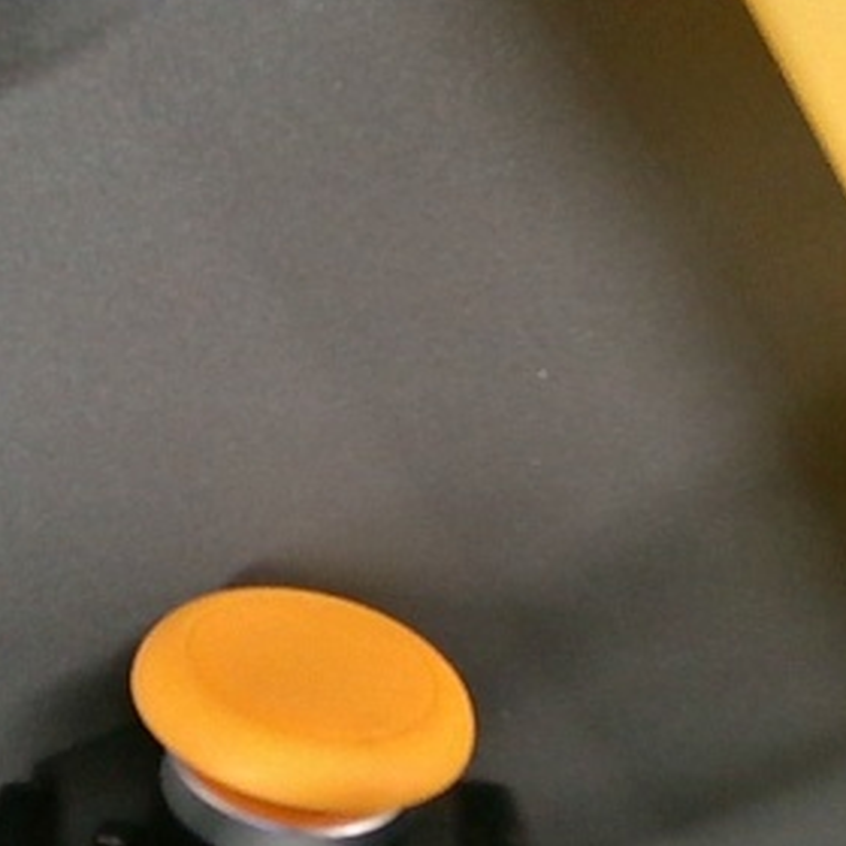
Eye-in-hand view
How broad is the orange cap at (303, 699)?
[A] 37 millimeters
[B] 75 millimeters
[A] 37 millimeters

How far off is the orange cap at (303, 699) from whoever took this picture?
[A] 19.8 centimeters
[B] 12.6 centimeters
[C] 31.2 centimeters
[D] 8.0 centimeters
[B] 12.6 centimeters

